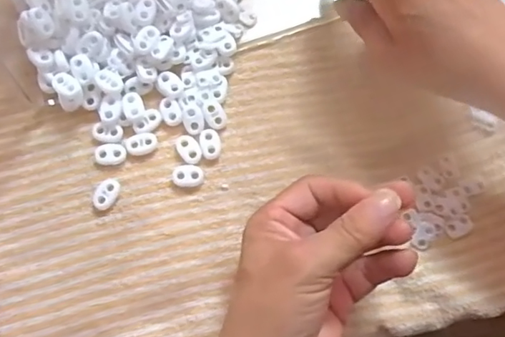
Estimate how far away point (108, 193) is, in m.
0.35
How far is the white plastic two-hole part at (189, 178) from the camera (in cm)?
36.3
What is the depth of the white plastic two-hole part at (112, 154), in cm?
36.9
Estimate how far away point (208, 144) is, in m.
0.37
